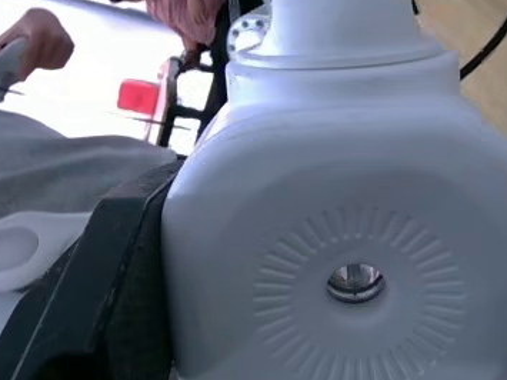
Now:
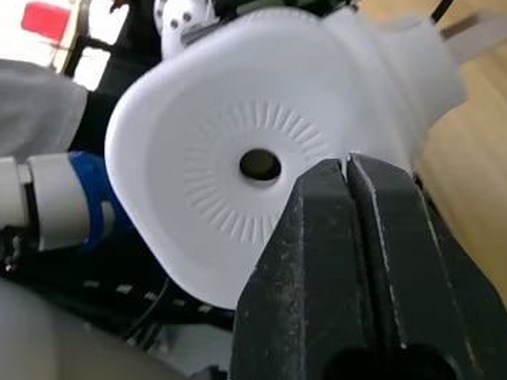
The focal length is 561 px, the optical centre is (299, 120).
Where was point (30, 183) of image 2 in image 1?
hidden
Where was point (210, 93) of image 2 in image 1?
moved
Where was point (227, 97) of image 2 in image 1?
moved
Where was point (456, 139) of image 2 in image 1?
out of view
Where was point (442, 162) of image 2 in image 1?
out of view
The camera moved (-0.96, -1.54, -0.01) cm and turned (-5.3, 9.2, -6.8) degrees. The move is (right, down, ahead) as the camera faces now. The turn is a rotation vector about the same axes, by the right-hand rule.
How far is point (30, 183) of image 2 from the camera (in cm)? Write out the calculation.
Same point in image 1: hidden, so can't triangulate
Estimated depth: about 36.2 cm
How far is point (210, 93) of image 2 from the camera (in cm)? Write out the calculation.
Same point in image 1: it moved, so can't triangulate
Estimated depth: about 11.9 cm
